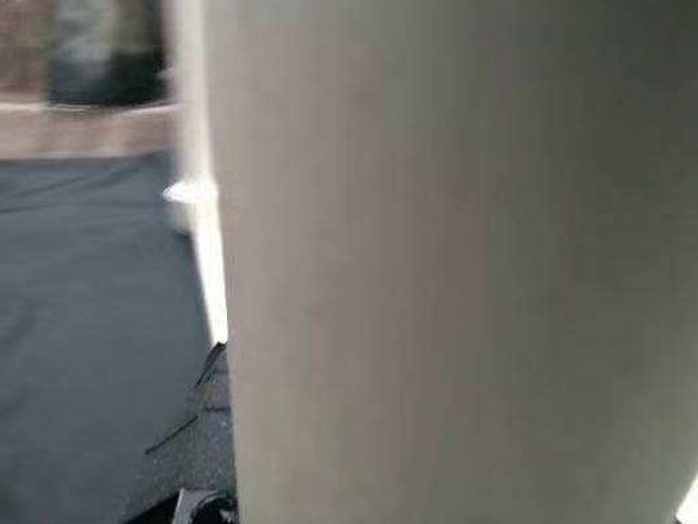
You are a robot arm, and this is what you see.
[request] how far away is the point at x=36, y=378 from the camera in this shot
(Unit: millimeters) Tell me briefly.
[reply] The distance from the camera to the point at x=36, y=378 is 286 mm.
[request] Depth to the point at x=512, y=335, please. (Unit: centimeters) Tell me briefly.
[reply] From the lens, the point at x=512, y=335 is about 4.8 cm away.
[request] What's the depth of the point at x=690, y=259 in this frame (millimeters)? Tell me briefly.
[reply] The point at x=690, y=259 is at a depth of 47 mm.
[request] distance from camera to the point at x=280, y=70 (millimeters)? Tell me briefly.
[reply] The distance from the camera to the point at x=280, y=70 is 44 mm.
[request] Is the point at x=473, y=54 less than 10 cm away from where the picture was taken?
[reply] Yes
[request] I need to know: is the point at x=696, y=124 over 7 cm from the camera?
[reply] No
